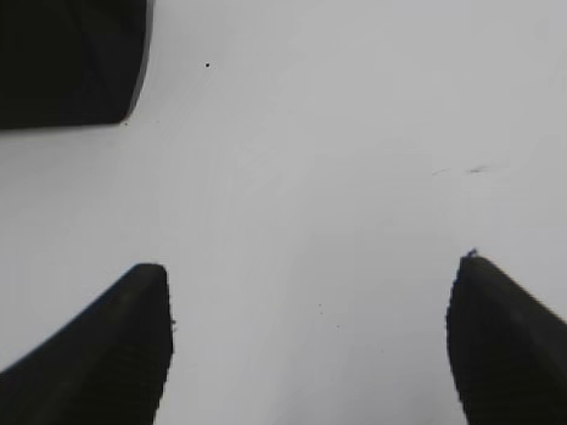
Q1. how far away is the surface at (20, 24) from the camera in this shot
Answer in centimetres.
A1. around 36.8 cm

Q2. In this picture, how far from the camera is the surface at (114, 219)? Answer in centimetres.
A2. around 39.5 cm

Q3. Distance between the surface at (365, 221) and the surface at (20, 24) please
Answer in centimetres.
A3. around 24.4 cm

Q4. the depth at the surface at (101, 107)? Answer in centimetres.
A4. around 42.0 cm

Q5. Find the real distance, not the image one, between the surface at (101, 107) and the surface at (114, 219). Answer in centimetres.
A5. around 8.3 cm

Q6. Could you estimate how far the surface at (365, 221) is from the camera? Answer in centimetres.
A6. around 38.6 cm

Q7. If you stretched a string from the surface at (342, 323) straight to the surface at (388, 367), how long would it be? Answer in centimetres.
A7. around 3.6 cm

